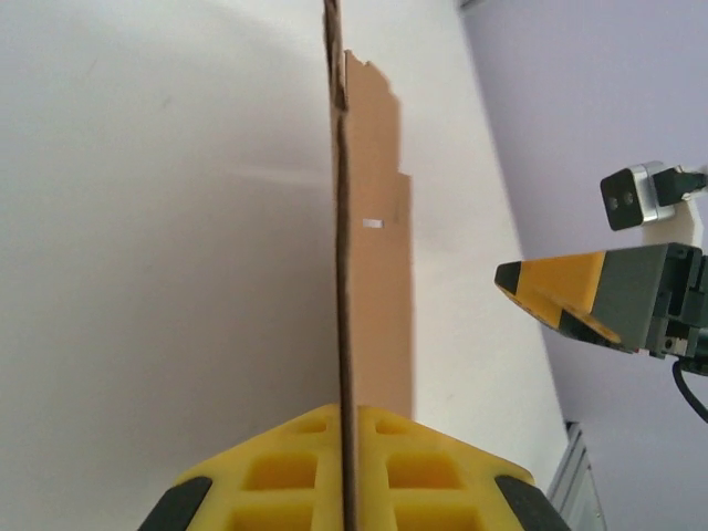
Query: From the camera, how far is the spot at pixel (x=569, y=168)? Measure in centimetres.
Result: 62.4 centimetres.
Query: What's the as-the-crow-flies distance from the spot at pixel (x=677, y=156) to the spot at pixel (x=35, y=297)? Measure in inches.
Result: 26.7 inches.
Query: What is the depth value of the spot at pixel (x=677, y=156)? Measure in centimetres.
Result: 54.8 centimetres.
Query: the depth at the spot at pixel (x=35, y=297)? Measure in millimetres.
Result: 180 millimetres.
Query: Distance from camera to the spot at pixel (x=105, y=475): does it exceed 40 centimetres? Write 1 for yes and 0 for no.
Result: 0
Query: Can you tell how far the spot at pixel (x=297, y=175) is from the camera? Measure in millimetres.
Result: 315 millimetres.
